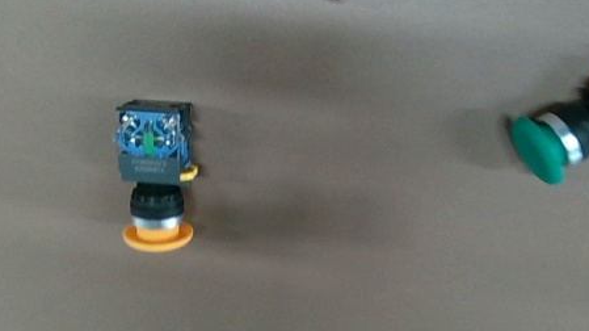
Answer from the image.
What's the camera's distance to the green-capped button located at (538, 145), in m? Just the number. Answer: 0.251
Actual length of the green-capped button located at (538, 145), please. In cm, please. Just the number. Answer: 3.7
